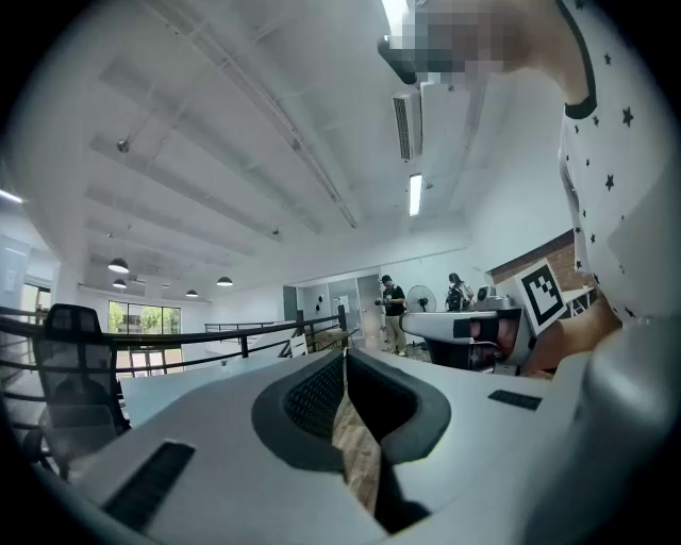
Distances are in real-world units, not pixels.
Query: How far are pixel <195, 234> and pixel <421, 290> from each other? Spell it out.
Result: six hundred fourteen centimetres
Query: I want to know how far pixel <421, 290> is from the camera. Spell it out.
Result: three hundred thirty-two centimetres
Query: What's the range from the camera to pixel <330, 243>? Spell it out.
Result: four hundred eighty-six centimetres
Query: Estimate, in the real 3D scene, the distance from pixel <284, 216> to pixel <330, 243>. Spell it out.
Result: one hundred fifty-six centimetres
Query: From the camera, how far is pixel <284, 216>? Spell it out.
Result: four hundred three centimetres
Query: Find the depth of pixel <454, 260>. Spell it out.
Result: three hundred forty-nine centimetres
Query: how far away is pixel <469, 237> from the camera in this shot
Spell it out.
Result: three hundred forty centimetres
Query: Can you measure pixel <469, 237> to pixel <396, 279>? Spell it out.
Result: two hundred twenty centimetres
